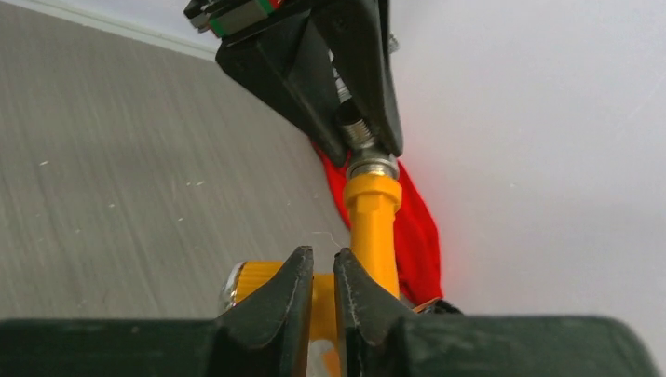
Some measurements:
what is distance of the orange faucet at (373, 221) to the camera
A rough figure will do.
Approx. 17 cm
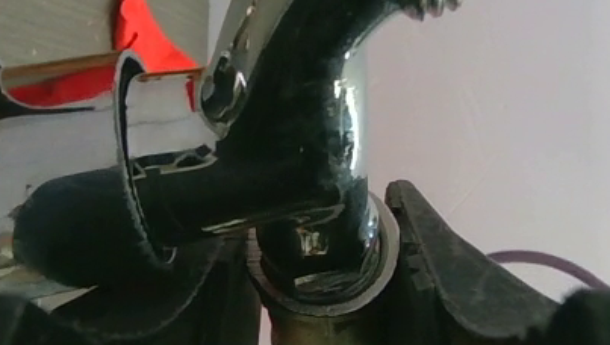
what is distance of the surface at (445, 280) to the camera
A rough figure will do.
Approx. 9 cm
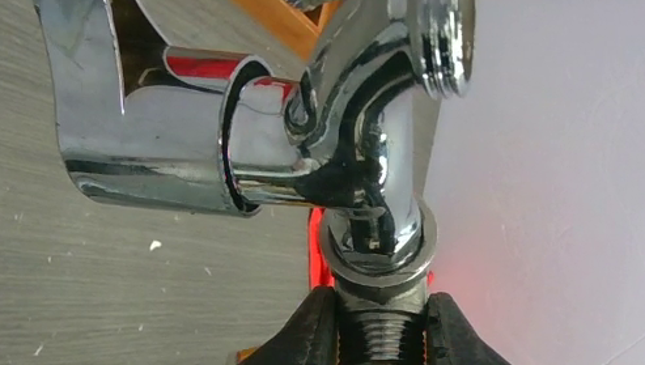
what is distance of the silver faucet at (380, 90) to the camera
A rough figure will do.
Approx. 9 cm
